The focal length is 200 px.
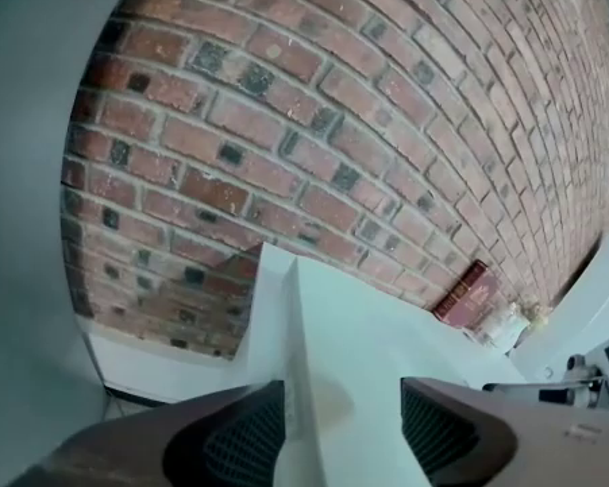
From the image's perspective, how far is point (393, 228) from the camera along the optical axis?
0.394 meters

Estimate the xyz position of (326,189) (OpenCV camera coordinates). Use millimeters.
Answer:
(35, -93, 346)

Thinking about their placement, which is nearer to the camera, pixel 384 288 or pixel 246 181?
pixel 246 181

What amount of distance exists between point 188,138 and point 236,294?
0.299 meters

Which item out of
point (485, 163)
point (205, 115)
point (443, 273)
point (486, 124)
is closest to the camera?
point (205, 115)

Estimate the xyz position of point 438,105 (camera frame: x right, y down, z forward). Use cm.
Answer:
(22.3, -25.6, 28.8)

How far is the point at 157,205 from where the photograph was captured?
31.9 centimetres

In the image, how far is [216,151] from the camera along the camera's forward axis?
300mm

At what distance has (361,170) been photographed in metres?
0.336

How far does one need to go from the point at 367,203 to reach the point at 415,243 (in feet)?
0.521

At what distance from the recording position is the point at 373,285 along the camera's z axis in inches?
17.91

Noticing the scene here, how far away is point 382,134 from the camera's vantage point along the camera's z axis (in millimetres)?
310

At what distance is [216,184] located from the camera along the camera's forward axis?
0.321 metres

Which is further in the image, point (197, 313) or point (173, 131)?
point (197, 313)

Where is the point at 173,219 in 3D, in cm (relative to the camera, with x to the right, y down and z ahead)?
(-22.6, -4.7, 33.4)

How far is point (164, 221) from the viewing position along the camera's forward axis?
0.333 metres

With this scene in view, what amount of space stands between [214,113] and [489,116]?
0.504 meters

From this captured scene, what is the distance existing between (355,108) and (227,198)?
0.247 metres

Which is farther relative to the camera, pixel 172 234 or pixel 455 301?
pixel 455 301

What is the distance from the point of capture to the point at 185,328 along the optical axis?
44.5cm

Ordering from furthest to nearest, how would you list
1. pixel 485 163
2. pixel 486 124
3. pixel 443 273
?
pixel 443 273
pixel 485 163
pixel 486 124

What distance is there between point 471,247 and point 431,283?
15.3 centimetres

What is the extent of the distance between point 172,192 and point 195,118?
119mm
